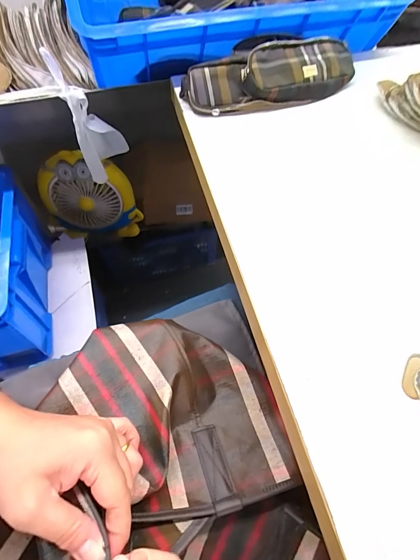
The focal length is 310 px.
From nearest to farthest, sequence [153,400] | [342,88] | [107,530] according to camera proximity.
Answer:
[107,530]
[153,400]
[342,88]

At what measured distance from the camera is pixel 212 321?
1.376 ft

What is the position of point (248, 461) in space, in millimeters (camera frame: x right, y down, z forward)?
(39, 186, 305)

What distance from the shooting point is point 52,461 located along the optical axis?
192 mm

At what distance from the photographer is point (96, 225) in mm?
874

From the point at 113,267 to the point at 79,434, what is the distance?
34.80 inches

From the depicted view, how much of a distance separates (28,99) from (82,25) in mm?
148

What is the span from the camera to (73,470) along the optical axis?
0.637 ft

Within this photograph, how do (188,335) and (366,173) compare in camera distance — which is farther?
(366,173)

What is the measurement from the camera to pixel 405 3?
496 mm

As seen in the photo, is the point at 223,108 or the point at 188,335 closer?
the point at 188,335

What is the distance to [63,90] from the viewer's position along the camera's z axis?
48.9 cm

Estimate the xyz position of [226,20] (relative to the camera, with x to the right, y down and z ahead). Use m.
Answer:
(0.022, -0.362, 0.450)

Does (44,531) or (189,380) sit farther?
(189,380)

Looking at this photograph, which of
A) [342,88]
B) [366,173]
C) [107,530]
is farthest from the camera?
[366,173]

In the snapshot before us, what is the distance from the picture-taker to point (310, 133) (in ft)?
1.671

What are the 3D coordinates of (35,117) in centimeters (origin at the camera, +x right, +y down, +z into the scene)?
(-28.4, -26.2, 50.5)

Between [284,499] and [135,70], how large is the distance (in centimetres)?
63.3

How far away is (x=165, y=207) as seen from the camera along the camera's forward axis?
928 mm

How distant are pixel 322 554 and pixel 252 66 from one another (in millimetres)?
586

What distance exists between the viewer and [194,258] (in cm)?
113.8

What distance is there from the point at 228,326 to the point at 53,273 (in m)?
0.504

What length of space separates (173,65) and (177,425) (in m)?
0.550
